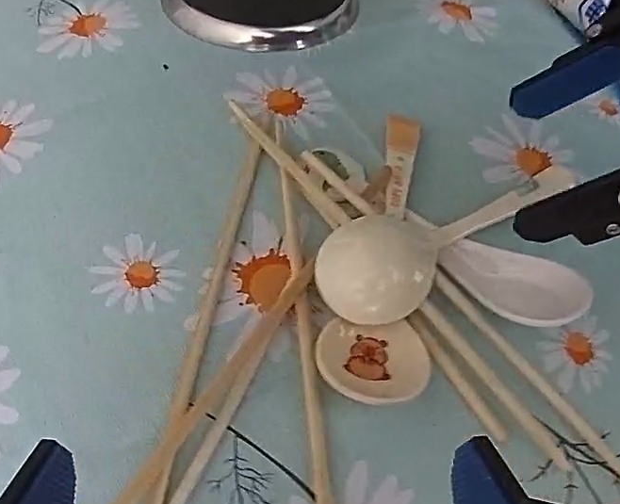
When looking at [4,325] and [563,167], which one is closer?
[4,325]

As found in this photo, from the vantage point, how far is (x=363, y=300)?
21.4cm

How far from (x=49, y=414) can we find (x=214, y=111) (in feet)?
0.536

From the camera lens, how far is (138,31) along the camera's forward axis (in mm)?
310

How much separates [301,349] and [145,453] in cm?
6.9

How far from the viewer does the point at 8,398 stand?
0.191 m

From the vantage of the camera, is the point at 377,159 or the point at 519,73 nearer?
the point at 377,159

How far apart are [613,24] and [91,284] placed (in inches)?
8.87

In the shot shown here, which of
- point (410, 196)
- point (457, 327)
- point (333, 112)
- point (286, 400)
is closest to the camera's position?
point (286, 400)

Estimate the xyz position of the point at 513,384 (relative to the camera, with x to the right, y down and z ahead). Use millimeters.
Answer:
(82, 52, 220)

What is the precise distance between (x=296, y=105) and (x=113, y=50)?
0.110m

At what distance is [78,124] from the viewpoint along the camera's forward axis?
0.266 meters

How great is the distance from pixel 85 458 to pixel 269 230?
11.9cm

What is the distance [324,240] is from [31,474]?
17.1 cm

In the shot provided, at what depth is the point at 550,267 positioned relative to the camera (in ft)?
0.736

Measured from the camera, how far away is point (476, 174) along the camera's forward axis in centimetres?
27.8

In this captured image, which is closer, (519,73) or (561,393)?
(561,393)

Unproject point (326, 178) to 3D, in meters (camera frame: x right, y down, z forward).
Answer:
(0.007, -0.032, 0.254)

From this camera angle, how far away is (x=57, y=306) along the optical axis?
0.214m

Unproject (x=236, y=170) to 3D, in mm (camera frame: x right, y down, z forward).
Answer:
(-33, -37, 260)

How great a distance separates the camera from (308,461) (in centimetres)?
19.5

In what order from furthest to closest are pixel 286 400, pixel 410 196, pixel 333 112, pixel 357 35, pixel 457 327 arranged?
pixel 357 35, pixel 333 112, pixel 410 196, pixel 457 327, pixel 286 400

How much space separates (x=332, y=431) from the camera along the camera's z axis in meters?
0.202
